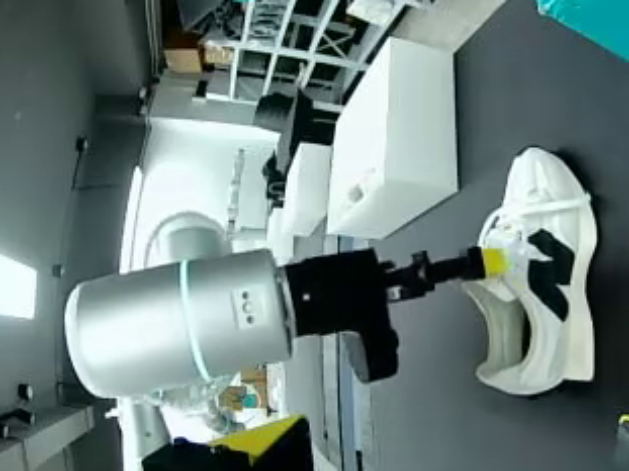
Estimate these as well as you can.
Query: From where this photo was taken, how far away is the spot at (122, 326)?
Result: About 29.7 centimeters.
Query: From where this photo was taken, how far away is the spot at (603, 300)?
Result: About 36.2 centimeters.
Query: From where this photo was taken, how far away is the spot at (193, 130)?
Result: About 520.5 centimeters.
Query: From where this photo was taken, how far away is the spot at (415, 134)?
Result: About 70.3 centimeters.
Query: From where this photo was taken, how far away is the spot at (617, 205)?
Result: About 35.6 centimeters.
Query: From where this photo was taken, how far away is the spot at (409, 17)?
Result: About 337.2 centimeters.
